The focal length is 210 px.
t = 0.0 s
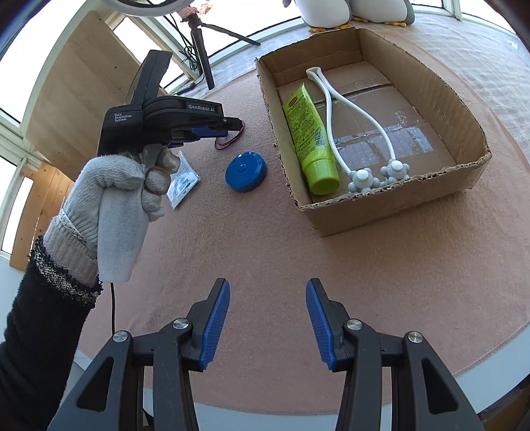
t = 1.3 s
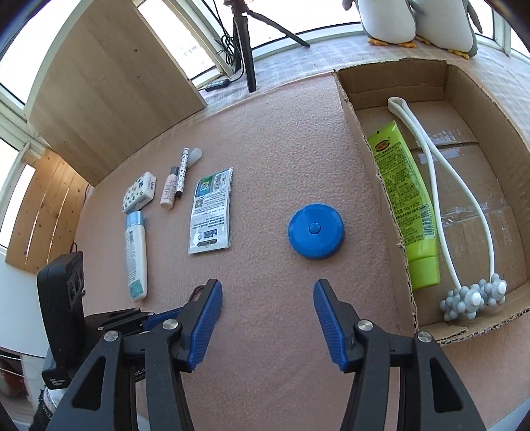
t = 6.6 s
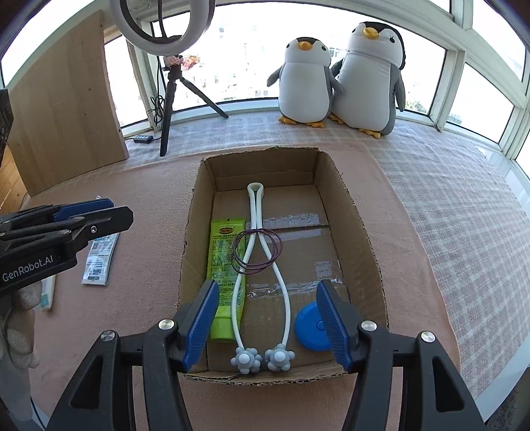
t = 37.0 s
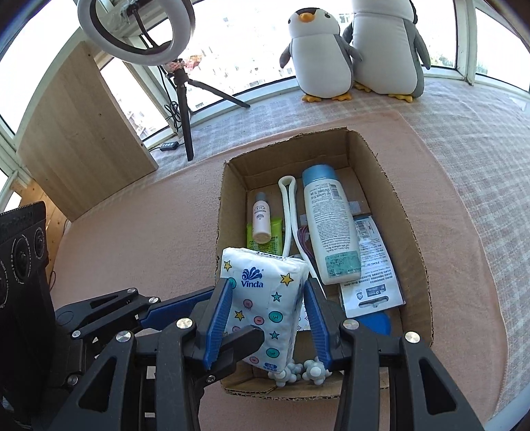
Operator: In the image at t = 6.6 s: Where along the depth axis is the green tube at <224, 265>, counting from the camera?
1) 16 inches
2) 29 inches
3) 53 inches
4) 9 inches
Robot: 4
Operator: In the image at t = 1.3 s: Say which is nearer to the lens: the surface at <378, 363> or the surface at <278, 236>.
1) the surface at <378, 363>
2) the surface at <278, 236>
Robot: 1
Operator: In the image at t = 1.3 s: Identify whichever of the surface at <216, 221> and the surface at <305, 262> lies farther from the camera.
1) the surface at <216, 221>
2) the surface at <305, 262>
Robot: 1
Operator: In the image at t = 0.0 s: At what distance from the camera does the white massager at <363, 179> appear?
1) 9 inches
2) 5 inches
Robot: 2
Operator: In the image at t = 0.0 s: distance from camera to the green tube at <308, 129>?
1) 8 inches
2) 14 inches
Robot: 1
